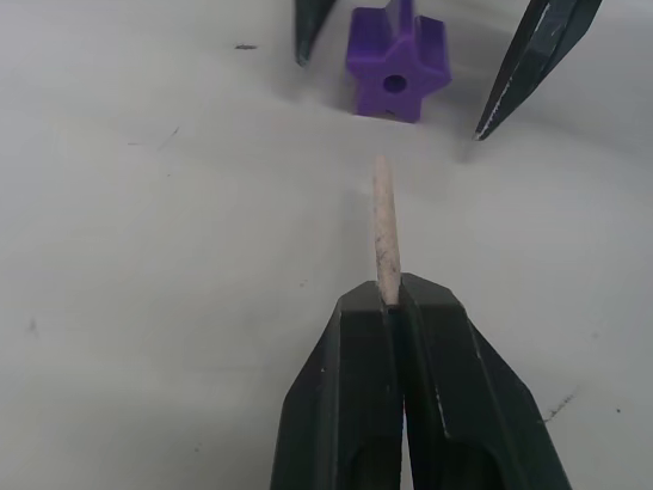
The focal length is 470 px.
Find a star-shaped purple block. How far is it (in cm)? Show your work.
Location: (396, 71)
Edge pixels: (390, 1), (404, 121)
Size in the image = √((404 - 390)² + (121 - 1)²) = 121 px
Actual size ≈ 3.8 cm
Depth = focal length · actual size / size in the image = 470 · 3.8 / 121 = 14.8 cm
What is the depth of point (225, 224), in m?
0.13
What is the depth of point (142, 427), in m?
0.10
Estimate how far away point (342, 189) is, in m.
0.14
